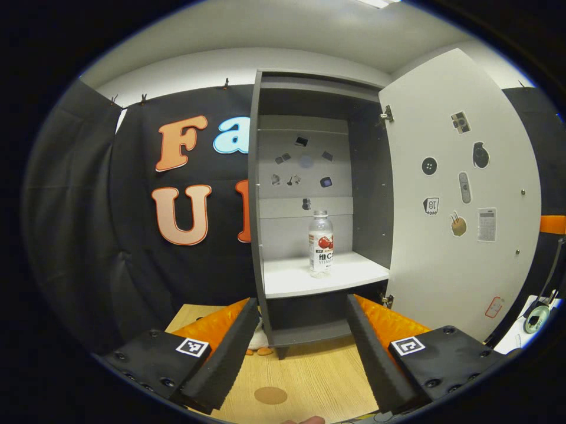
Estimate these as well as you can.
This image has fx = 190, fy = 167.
(1) Is the shelf at 290,280 at less than 24 cm from the camera? Write 1 for yes and 0 for no.
Solution: 0
(2) how far between the surface at 300,106 and the shelf at 290,280
(Unit: cm)
Solution: 65.9 cm.
(3) Which is farther away in this picture, the surface at 163,168 or the surface at 316,257?
Solution: The surface at 163,168.
